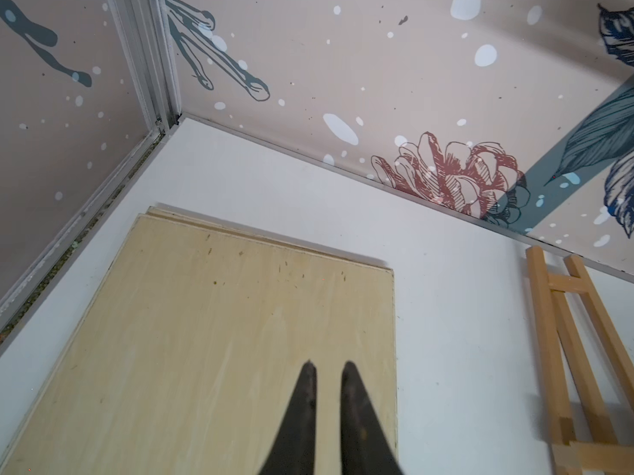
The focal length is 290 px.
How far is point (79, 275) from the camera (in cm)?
29.6
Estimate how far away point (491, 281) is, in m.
0.417
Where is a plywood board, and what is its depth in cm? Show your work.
Location: (227, 339)
Edges: (69, 340), (395, 340)
Size in the image = 395 - 69 = 326 px
Physical size: about 30.5 cm
Distance = focal length * physical size / size in the image = 290 * 30.5 / 326 = 27.1 cm
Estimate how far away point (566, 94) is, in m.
0.342
